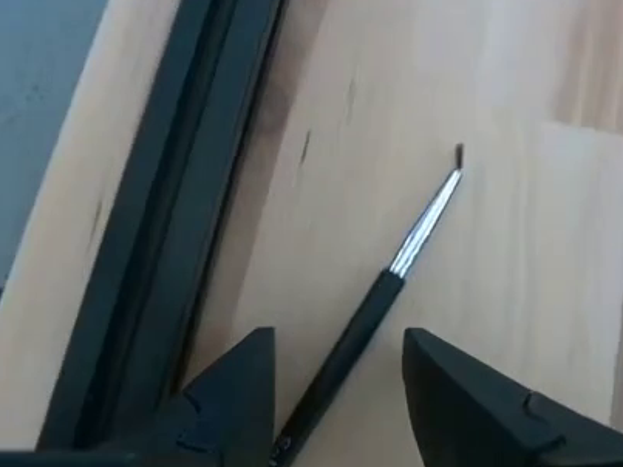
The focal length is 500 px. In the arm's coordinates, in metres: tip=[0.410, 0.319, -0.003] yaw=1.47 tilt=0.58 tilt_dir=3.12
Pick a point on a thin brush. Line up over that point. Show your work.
Thin brush: pixel (394, 285)
Going straight down, the gripper lands at: (343, 353)
Gap right in the image ≈ 0.012 m
Gap up in the image ≈ 0.015 m
Image right, in the arm's axes = (cos(yaw), sin(yaw)) = (cos(1.47), sin(1.47)) = (0.101, 0.995)
Image up, in the arm's axes = (-sin(yaw), cos(yaw)) = (-0.995, 0.101)
Move = gap right × image right + gap up × image up = 0.012 × (0.101, 0.995) + 0.015 × (-0.995, 0.101) = (-0.014, 0.013) m
Target = tip + move = (0.410, 0.319) + (-0.014, 0.013) = (0.396, 0.332) m
Distance to move = √((-0.014)² + 0.013²) = 0.019 m
Lined up to begin with (within 0.02 m)? 0.019 < 0.02, so yes
